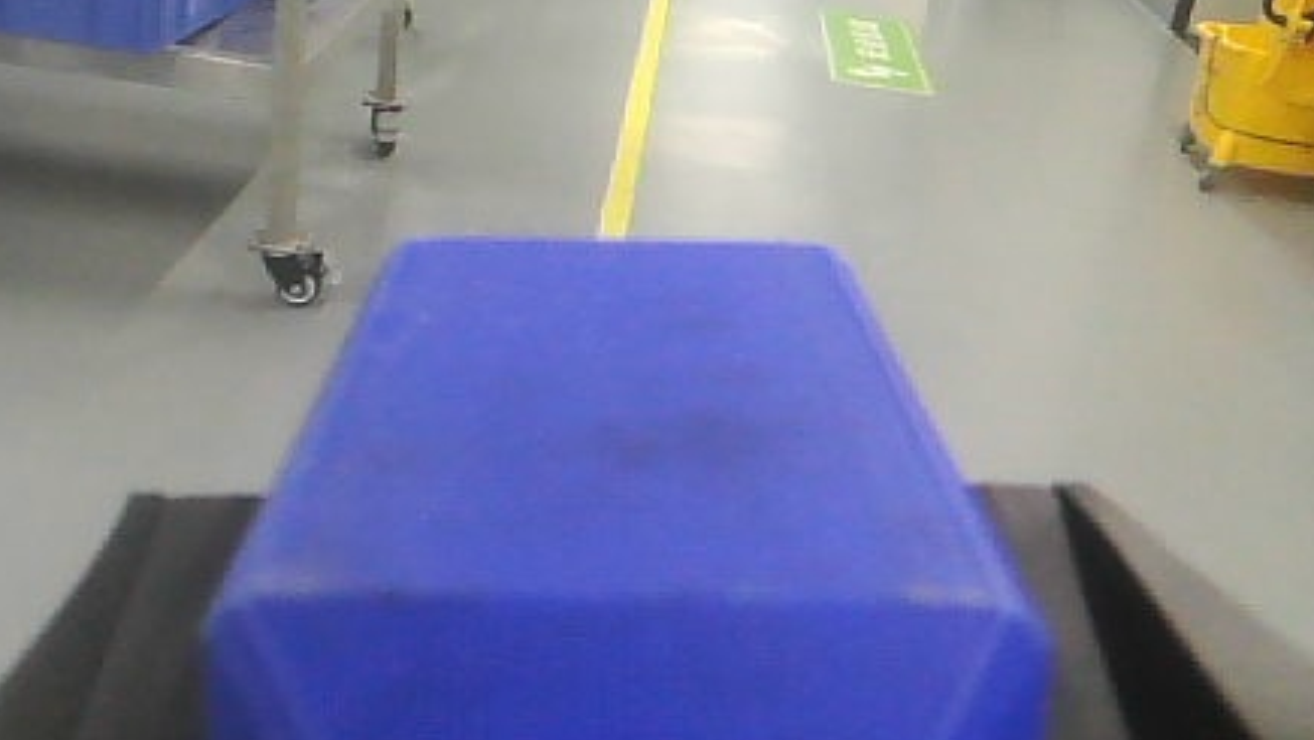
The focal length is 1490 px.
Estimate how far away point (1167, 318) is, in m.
2.699
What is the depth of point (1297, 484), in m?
2.217
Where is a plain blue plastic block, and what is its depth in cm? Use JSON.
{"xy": [626, 638], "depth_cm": 7.2}
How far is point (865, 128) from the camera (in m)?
3.465
